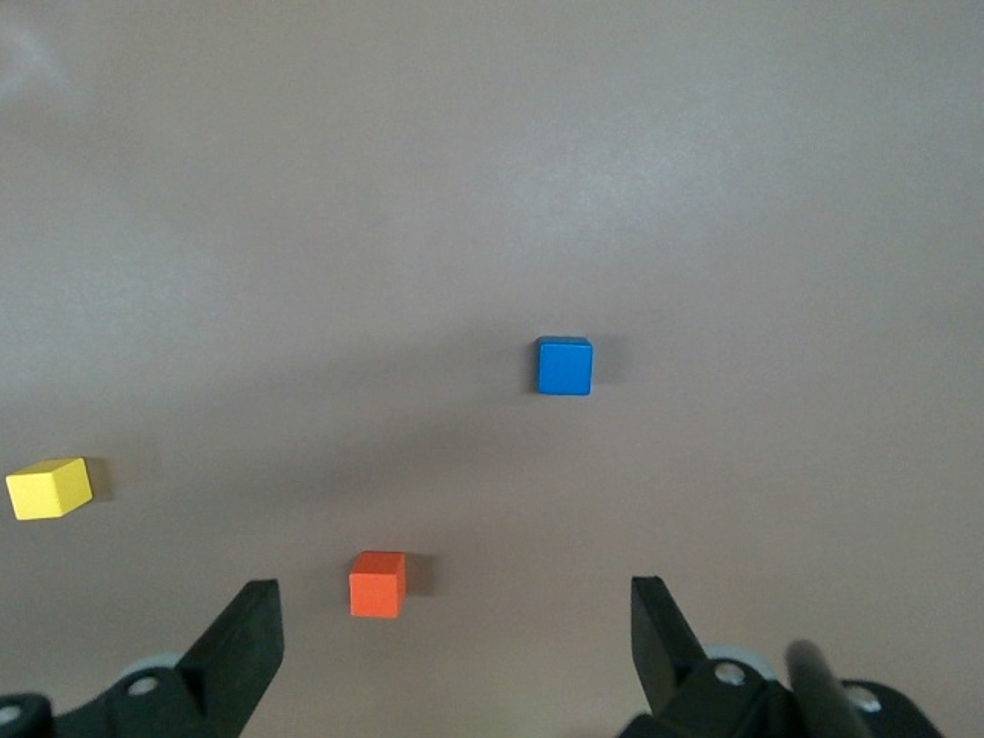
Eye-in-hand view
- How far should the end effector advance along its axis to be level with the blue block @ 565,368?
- 40.1 cm
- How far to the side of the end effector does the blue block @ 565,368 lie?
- 8.0 cm to the right
